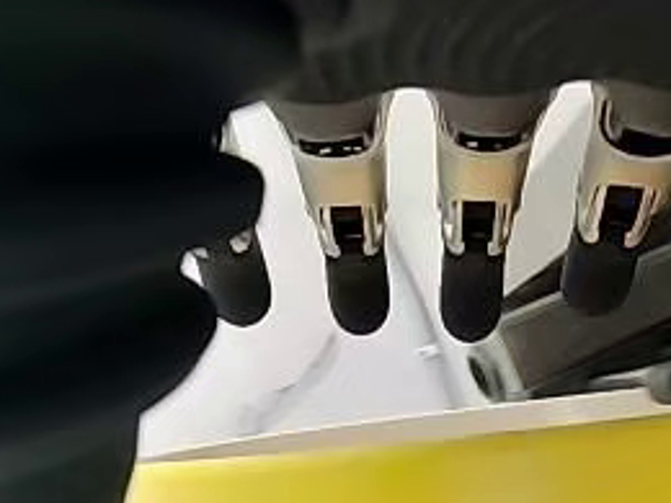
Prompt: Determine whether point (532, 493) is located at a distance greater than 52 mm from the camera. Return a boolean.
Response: true

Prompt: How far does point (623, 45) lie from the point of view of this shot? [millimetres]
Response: 88

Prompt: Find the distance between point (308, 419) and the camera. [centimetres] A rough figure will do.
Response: 50

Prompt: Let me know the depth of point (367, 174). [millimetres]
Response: 162

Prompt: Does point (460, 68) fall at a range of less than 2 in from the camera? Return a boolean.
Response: false

